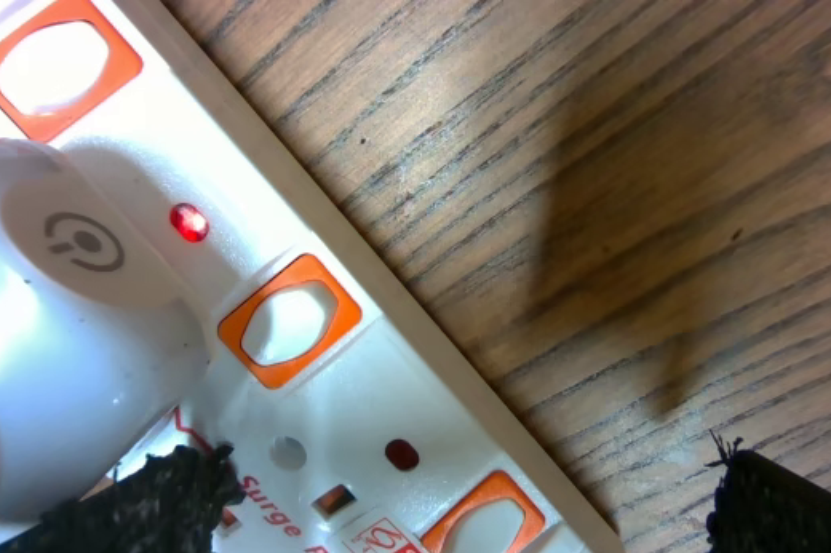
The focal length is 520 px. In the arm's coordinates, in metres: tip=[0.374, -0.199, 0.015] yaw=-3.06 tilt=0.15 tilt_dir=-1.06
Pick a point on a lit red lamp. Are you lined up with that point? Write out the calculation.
Lit red lamp: pixel (187, 222)
Where the gripper would land: (473, 464)
Error right in the image ≈ -0.048 m
Error up in the image ≈ 0.045 m
Image right, in the arm's axes = (cos(yaw), sin(yaw)) = (cos(-3.06), sin(-3.06)) = (-0.997, -0.082)
Image up, in the arm's axes = (-sin(yaw), cos(yaw)) = (0.082, -0.997)
Move = error right × image right + error up × image up = -0.048 × (-0.997, -0.082) + 0.045 × (0.082, -0.997) = (0.052, -0.041) m
Target = tip + move = (0.374, -0.199) + (0.052, -0.041) = (0.426, -0.240) m
Distance to move = √(0.052² + (-0.041)²) = 0.066 m
Lined up (within 0.02 m)? 0.066 ≥ 0.02, so no
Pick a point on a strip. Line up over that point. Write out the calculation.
Strip: pixel (366, 417)
Where the gripper would land: (473, 464)
Error right in the image ≈ -0.020 m
Error up in the image ≈ 0.010 m
Image right, in the arm's axes = (cos(yaw), sin(yaw)) = (cos(-3.06), sin(-3.06)) = (-0.997, -0.082)
Image up, in the arm's axes = (-sin(yaw), cos(yaw)) = (0.082, -0.997)
Move = error right × image right + error up × image up = -0.020 × (-0.997, -0.082) + 0.010 × (0.082, -0.997) = (0.021, -0.008) m
Target = tip + move = (0.374, -0.199) + (0.021, -0.008) = (0.395, -0.207) m
Distance to move = √(0.021² + (-0.008)²) = 0.022 m
Lined up before the move (within 0.02 m)? 0.022 ≥ 0.02, so no
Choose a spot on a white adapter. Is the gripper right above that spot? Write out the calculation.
White adapter: pixel (47, 320)
Where the gripper would land: (473, 464)
Error right in the image ≈ -0.047 m
Error up in the image ≈ 0.040 m
Image right, in the arm's axes = (cos(yaw), sin(yaw)) = (cos(-3.06), sin(-3.06)) = (-0.997, -0.082)
Image up, in the arm's axes = (-sin(yaw), cos(yaw)) = (0.082, -0.997)
Move = error right × image right + error up × image up = -0.047 × (-0.997, -0.082) + 0.040 × (0.082, -0.997) = (0.050, -0.036) m
Target = tip + move = (0.374, -0.199) + (0.050, -0.036) = (0.424, -0.235) m
Distance to move = √(0.050² + (-0.036)²) = 0.062 m
Lined up (within 0.02 m)? 0.062 ≥ 0.02, so no
